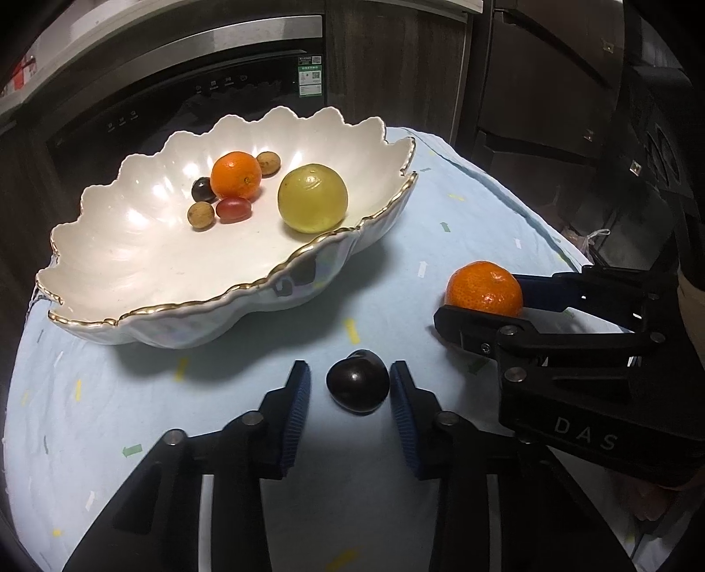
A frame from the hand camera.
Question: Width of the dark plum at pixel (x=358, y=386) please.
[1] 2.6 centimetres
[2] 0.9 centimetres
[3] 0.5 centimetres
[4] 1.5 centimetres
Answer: [1] 2.6 centimetres

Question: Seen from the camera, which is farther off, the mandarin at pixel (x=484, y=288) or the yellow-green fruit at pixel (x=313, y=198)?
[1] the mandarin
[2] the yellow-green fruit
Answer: [2] the yellow-green fruit

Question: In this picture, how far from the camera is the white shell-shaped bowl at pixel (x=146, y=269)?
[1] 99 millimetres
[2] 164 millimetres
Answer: [2] 164 millimetres

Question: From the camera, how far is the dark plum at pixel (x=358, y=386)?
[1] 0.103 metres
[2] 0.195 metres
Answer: [1] 0.103 metres

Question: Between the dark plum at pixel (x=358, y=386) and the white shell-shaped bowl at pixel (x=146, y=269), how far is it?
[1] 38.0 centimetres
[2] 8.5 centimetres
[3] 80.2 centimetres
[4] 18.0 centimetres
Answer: [4] 18.0 centimetres

